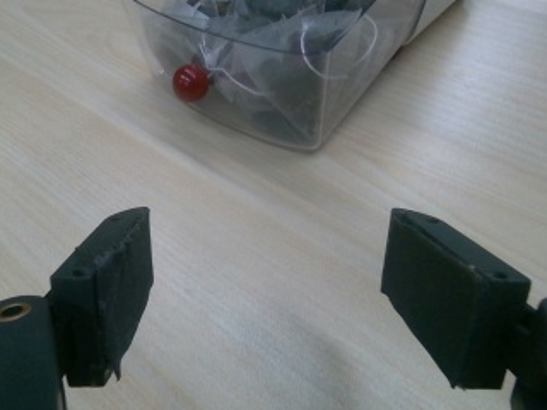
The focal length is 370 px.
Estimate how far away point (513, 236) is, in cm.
15.8
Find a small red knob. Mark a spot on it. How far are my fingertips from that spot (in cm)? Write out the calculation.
Where the fingertips would meet: at (262, 226), depth ≈ 11.2 cm
Small red knob: at (190, 81), depth ≈ 17.0 cm
Forward = object depth - fingertip depth = 17.0 - 11.2 = 5.8 cm
Right of the fingertips ≈ -2.8 cm
Down from the fingertips ≈ -6.3 cm
Distance = √(forward² + right² + down²) = √(5.8² + (-2.8)² + (-6.3)²) = 9.0 cm
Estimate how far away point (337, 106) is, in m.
0.18
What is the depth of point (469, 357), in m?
0.07
